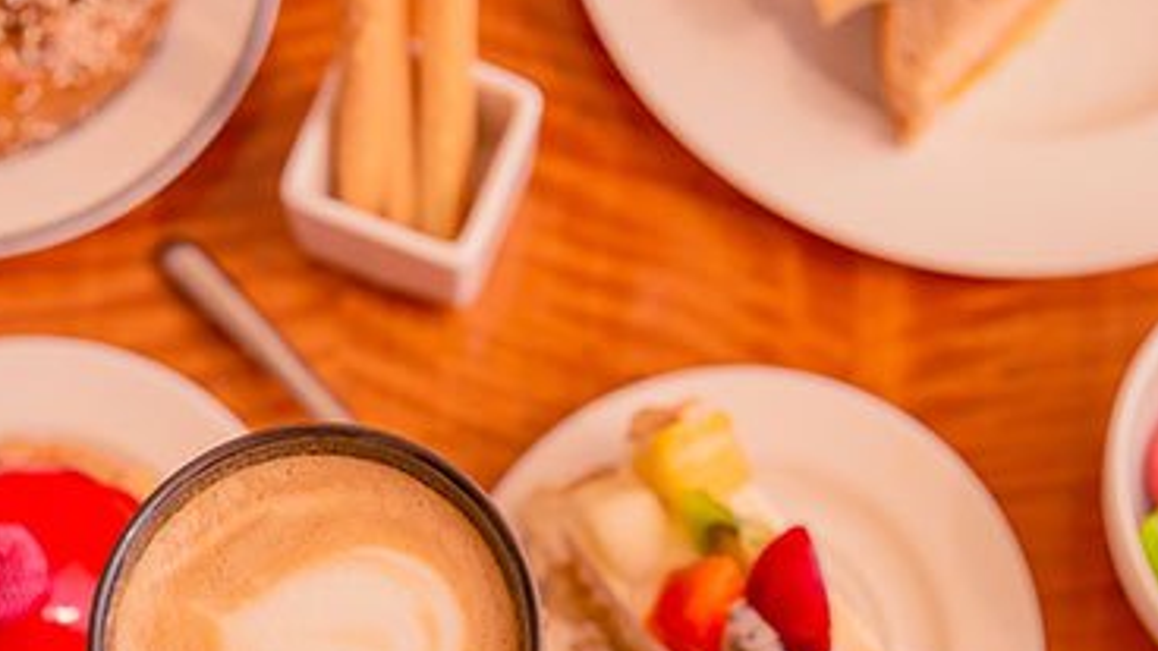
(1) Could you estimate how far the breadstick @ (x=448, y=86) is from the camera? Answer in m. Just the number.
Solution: 0.900
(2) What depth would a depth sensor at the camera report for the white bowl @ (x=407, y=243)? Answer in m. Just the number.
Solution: 0.900
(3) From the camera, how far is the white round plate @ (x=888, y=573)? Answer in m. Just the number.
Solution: 0.915
